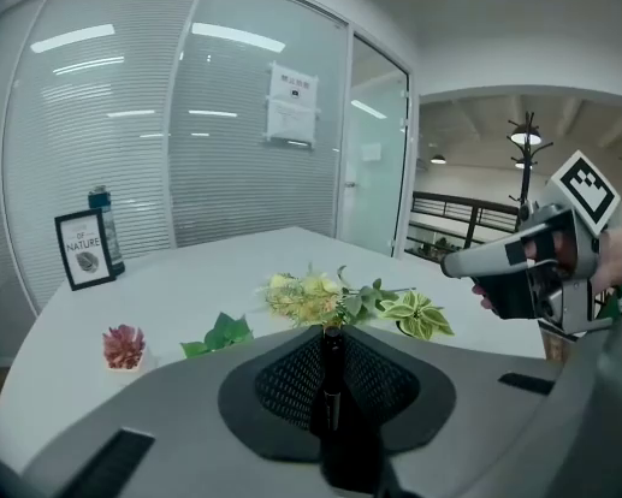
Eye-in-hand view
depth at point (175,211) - 82 centimetres
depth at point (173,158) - 74 centimetres
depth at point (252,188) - 100 centimetres
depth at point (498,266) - 11 centimetres
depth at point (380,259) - 58 centimetres
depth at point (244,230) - 106 centimetres
